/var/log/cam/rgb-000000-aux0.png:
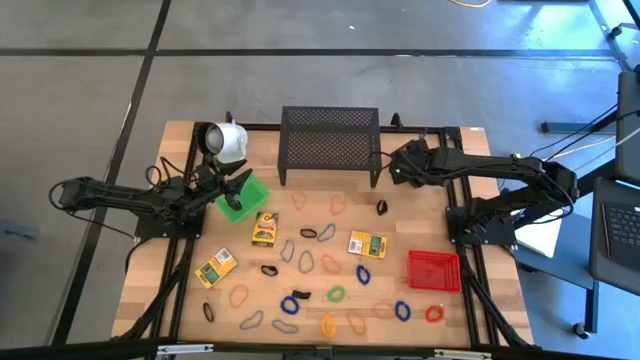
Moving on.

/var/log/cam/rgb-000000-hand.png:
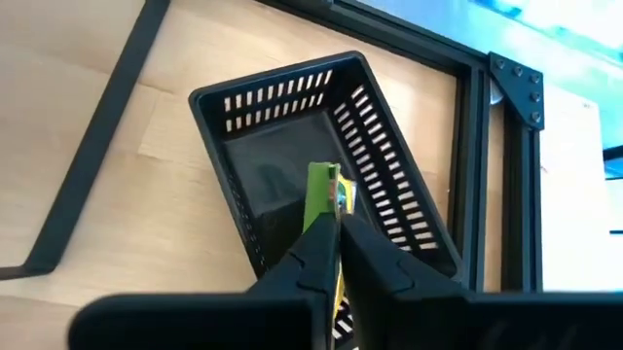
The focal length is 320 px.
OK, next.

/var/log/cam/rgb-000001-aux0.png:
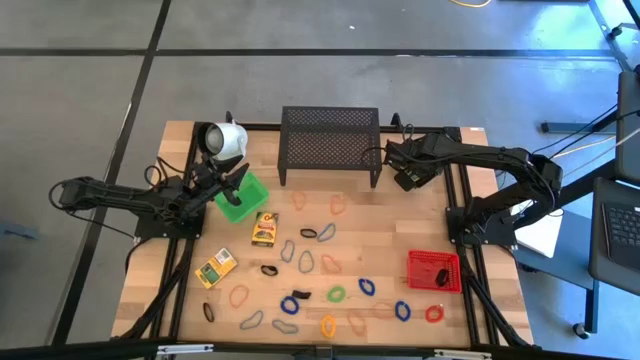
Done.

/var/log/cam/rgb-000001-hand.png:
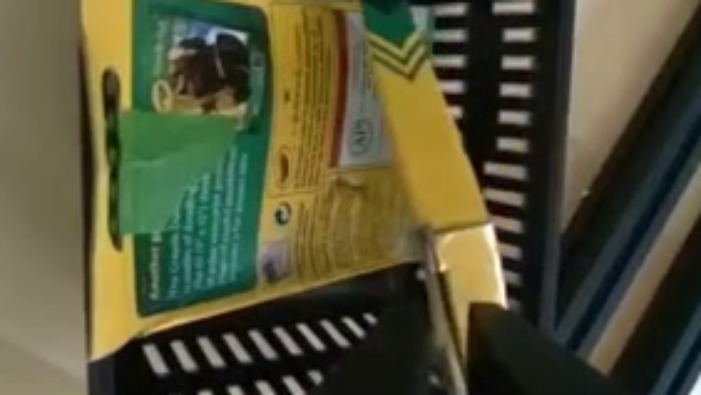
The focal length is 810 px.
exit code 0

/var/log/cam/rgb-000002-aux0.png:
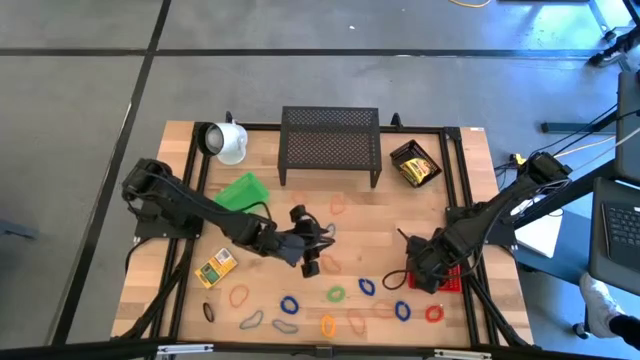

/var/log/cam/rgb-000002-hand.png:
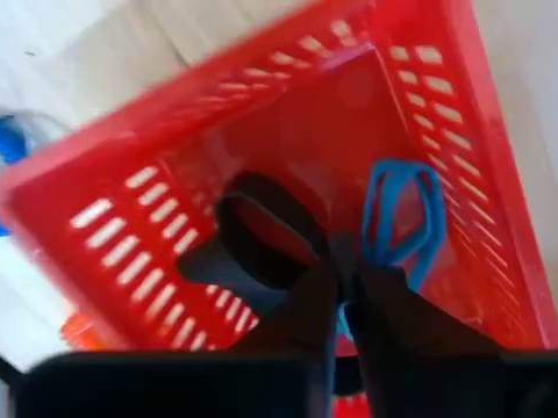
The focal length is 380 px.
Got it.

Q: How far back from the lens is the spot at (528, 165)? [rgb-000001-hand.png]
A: Roughly 20.1 cm from the viewpoint.
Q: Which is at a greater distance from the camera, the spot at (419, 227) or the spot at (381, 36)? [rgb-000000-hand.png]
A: That's the spot at (381, 36).
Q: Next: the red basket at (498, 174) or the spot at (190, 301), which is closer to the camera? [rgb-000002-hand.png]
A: Should be the red basket at (498, 174).
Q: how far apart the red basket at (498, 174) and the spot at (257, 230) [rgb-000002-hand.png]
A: That's roughly 9.5 cm.
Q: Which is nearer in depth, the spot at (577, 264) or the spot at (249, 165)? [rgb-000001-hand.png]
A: The spot at (249, 165) is nearer.
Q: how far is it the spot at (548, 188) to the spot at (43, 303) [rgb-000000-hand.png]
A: Somewhere around 38.1 cm.
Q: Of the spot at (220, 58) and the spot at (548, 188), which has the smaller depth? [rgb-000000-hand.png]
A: It's the spot at (220, 58).
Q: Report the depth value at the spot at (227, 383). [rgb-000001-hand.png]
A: Close to 17.9 cm.
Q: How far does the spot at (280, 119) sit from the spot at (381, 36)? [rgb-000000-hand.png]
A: They're about 11.8 cm apart.
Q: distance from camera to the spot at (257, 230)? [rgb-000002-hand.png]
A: The camera is 15.1 cm from the spot at (257, 230).
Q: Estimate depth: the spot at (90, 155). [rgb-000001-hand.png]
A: 13.8 cm from the camera.
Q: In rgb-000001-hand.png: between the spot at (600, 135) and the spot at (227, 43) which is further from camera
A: The spot at (600, 135) sits farther back.
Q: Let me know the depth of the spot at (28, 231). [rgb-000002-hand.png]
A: 9.9 cm or so.
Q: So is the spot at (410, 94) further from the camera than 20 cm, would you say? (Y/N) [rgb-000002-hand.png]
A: N
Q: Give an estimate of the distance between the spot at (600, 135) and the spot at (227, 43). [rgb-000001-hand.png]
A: Just about 15.9 cm.
